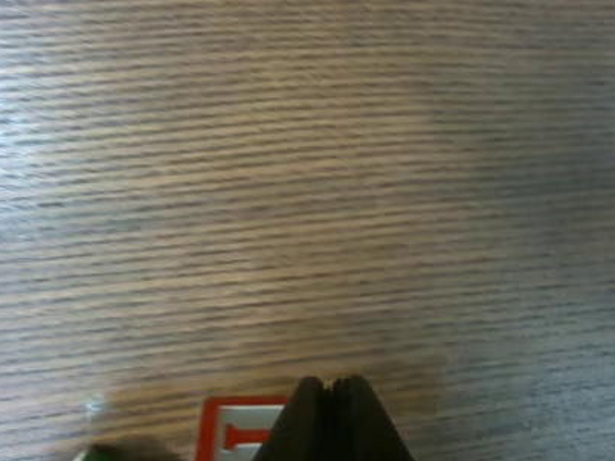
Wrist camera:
> How far from the camera would you say the point at [473, 455] is in mm? Number only.
138
> Find the depth of the point at [40, 402]. Answer in mm. Number only.
120
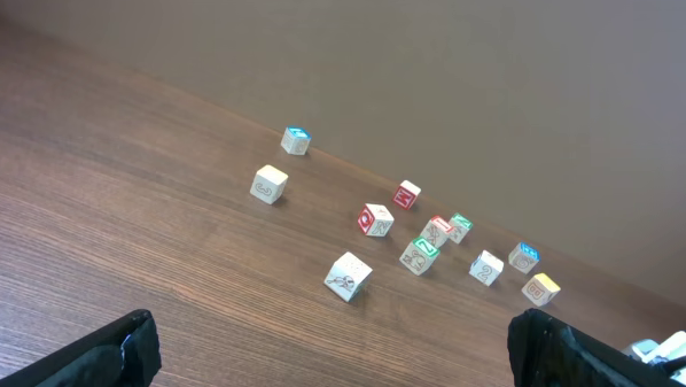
> How far from the camera would you say the point at [182, 30] is in mm? Number only.
551
> Find the depth of the point at [363, 82]. Answer in mm. Number only.
567
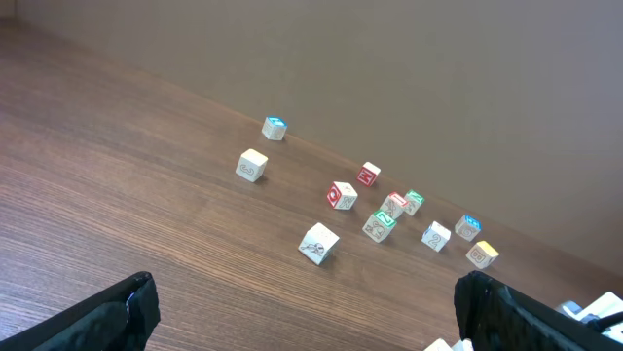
> How far from the camera would you say the point at [49, 258] is in mm? Number only.
237
> Find the depth of the point at [220, 152]. Answer in mm. Number only.
462
